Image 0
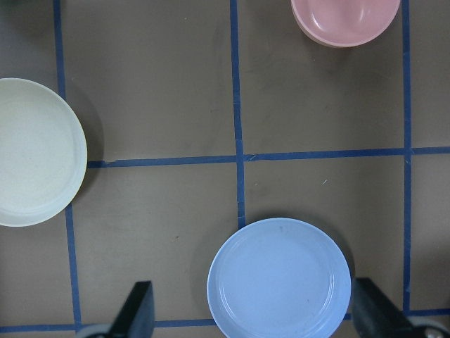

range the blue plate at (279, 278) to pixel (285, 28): 35.3 cm
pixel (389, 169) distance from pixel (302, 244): 16.3 cm
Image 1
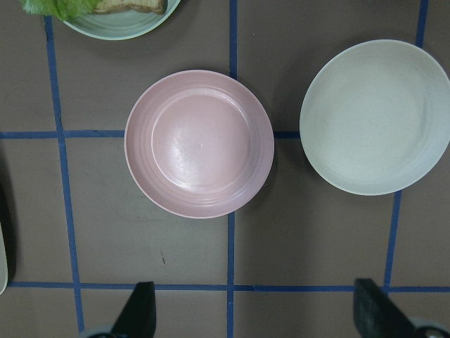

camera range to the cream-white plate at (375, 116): 44.1 cm
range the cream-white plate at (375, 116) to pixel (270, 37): 17.7 cm
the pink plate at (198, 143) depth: 45.8 cm
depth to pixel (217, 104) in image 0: 45.9 cm
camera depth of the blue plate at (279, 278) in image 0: 47.4 cm
